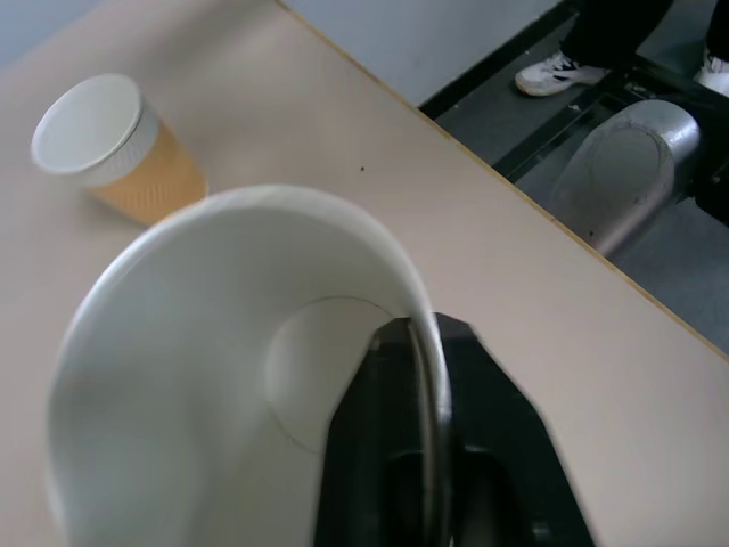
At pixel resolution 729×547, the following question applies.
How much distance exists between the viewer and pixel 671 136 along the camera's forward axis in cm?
36.9

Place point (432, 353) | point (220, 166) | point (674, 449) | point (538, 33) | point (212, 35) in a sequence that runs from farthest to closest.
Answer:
1. point (538, 33)
2. point (212, 35)
3. point (220, 166)
4. point (674, 449)
5. point (432, 353)

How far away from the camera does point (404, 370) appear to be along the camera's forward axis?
6.9cm

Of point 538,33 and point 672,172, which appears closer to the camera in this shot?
point 672,172

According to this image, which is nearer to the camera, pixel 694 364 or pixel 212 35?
pixel 694 364

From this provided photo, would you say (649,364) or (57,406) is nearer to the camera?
(57,406)

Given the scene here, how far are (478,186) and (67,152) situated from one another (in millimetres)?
232

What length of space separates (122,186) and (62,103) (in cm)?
5.7

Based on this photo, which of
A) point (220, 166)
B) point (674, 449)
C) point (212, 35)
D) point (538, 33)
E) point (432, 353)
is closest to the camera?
point (432, 353)

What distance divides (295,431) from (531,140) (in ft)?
3.42

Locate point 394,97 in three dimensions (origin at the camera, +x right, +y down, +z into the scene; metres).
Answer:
(0.021, -0.126, 0.316)

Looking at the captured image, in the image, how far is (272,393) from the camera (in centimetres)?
14.1

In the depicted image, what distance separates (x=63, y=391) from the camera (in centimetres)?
8.7

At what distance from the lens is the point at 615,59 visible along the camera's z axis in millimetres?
986

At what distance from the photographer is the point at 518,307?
0.24 metres

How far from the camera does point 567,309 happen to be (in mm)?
239

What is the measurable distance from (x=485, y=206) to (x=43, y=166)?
0.800 ft

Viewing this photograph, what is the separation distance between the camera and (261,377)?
5.53 inches

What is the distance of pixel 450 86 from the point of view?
42.66 inches

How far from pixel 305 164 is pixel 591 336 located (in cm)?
20.8

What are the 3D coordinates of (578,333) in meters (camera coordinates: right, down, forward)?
(0.112, 0.031, 0.234)

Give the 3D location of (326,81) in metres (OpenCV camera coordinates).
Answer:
(-0.029, -0.146, 0.337)

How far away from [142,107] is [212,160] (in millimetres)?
92
